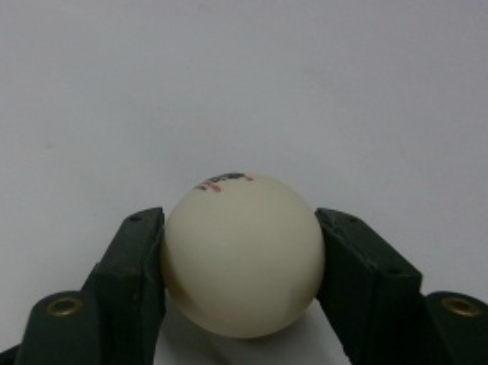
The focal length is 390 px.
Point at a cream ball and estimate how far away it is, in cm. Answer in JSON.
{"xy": [241, 255], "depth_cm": 7.1}
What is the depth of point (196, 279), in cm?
7.4
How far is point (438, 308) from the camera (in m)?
0.065
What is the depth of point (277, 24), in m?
0.171
